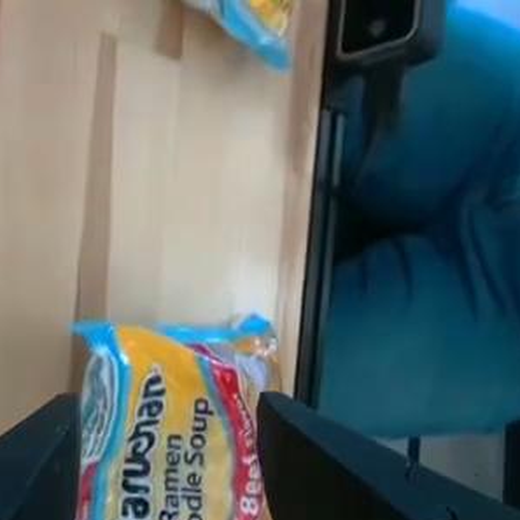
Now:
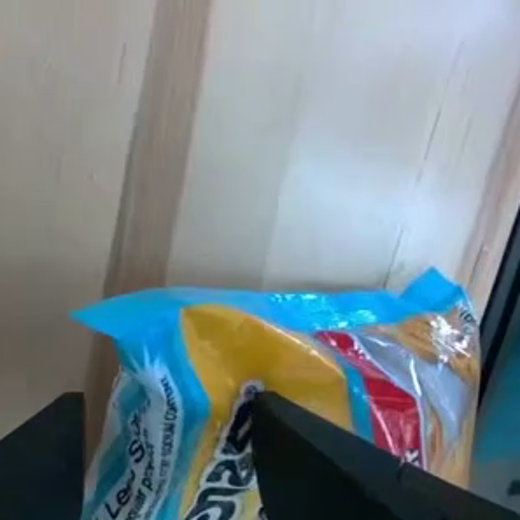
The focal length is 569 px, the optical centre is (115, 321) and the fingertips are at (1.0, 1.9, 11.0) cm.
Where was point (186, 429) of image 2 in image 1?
[121, 383]
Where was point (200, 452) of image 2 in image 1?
[131, 397]
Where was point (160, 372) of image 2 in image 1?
[107, 353]
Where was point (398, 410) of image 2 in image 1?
[227, 377]
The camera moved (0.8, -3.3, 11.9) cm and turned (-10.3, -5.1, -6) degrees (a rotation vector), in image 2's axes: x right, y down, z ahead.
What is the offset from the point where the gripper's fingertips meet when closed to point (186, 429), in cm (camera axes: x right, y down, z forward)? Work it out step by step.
Same point in image 1: (121, 383)
Lens distortion: small
Without the rotation = (121, 383) rotated by (10.3, 5.1, 6) degrees = (171, 284)
Parallax in y = 284 − 429 = -145 px
Pixels from centre = 284 − 321 = -37 px
Depth = (focal length × move down − pixels from centre × move ahead) ÷ parallax = (569 × (-3.3) − (-37) × 11.9) ÷ (-145) = (-1877.7 − (-440.3)) ÷ (-145) = -1437.4 ÷ (-145) = 9.9 cm
Right of the camera = (x − centre x) × depth ÷ focal length = (186 − 115) × 9.9 ÷ 569 = 1.2 cm
Down from the camera = (y − centre y) × depth ÷ focal length = (429 − 321) × 9.9 ÷ 569 = 1.9 cm
From the fingertips = (right, down, depth) − fingertips = (1.2, 1.9, 9.9) − (1.0, 1.9, 11.0) = (0.2, 0.0, -1.1) cm
Between the fingers? yes
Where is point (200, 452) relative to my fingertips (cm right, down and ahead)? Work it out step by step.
Same point in image 1: (131, 397)
Lens distortion: small
Without the rotation = (131, 397) rotated by (10.3, 5.1, 6) degrees = (179, 298)
Parallax in y = 298 − 452 = -154 px
Pixels from centre = 298 − 321 = -23 px
Depth = (focal length × move down − pixels from centre × move ahead) ÷ parallax = (569 × (-3.3) − (-23) × 11.9) ÷ (-154) = (-1877.7 − (-273.7)) ÷ (-154) = -1604 ÷ (-154) = 10.4 cm
Right of the camera = (x − centre x) × depth ÷ focal length = (200 − 115) × 10.4 ÷ 569 = 1.6 cm
Down from the camera = (y − centre y) × depth ÷ focal length = (452 − 321) × 10.4 ÷ 569 = 2.4 cm
From the fingertips = (right, down, depth) − fingertips = (1.6, 2.4, 10.4) − (1.0, 1.9, 11.0) = (0.6, 0.5, -0.6) cm
Between the fingers? yes
